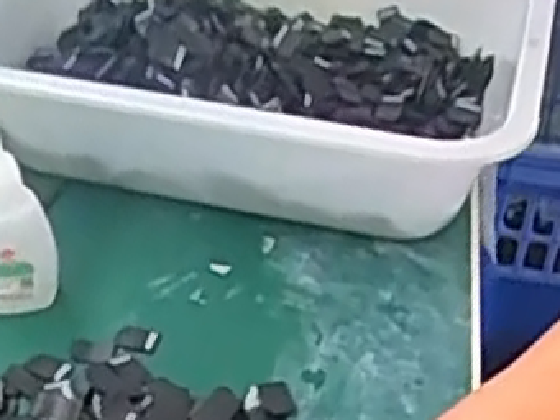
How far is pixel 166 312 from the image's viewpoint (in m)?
0.440

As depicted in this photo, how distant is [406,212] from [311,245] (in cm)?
4.3

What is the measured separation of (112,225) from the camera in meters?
0.480

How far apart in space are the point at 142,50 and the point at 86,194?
7.1cm

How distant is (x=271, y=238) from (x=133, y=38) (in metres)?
0.117

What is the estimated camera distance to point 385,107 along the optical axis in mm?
533

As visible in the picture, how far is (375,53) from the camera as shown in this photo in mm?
563

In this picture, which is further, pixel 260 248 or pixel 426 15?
pixel 426 15

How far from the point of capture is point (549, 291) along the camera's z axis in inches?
46.31

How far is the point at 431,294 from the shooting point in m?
0.452

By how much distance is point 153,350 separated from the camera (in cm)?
42.2

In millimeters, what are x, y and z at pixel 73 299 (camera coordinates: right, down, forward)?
(-80, 35, 443)

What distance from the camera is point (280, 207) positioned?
0.478 metres

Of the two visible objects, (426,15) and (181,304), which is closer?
(181,304)

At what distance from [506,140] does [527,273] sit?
762 mm

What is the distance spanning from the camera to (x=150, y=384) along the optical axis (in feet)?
1.325

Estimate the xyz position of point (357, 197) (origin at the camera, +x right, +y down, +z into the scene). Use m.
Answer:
(0.030, -0.005, 0.456)

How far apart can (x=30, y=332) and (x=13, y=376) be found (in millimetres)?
24

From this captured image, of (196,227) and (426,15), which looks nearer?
(196,227)

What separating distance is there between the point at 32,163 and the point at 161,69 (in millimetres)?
70

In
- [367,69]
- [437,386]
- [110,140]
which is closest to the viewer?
[437,386]

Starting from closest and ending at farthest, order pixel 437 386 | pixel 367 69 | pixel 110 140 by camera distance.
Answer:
pixel 437 386, pixel 110 140, pixel 367 69

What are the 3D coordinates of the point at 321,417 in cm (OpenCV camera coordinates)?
(1.4, 7.2, 40.0)
